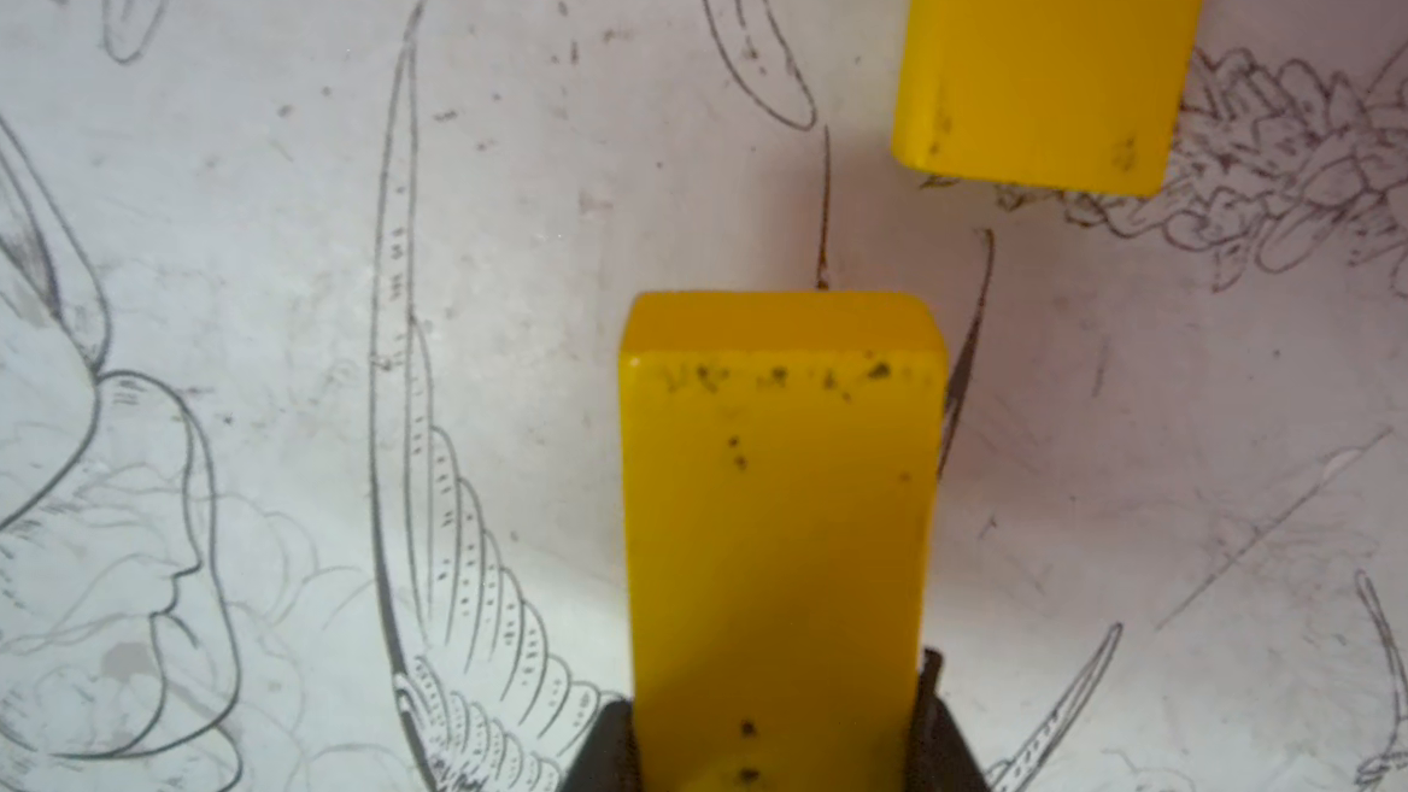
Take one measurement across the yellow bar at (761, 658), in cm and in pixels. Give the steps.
Physical span ≈ 2.9 cm
Endpoints: (633, 658), (916, 658)
Span in the image = 916 − 633 = 283 px
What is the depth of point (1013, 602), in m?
0.125
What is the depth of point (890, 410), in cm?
7.4
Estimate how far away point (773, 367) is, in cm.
7.3
